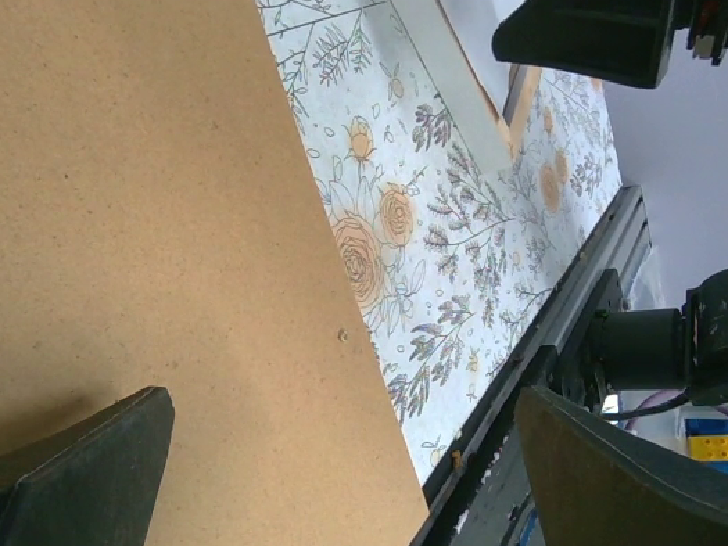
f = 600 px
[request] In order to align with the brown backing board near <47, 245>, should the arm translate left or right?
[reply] left
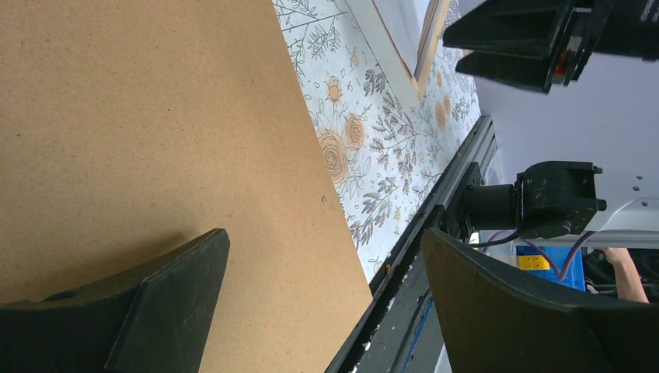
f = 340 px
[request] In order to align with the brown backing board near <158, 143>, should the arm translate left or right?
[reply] left
